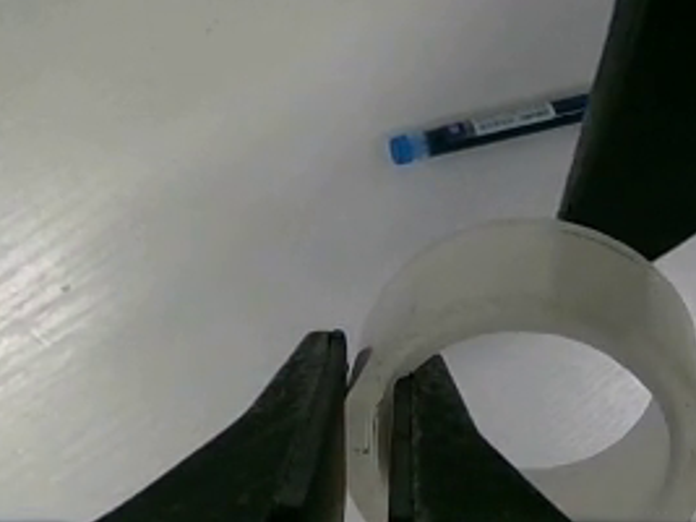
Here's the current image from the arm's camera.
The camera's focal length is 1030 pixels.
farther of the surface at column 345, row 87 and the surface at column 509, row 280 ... the surface at column 345, row 87
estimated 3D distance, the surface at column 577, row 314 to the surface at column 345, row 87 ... 230 millimetres
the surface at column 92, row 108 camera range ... 325 millimetres
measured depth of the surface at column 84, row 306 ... 325 millimetres
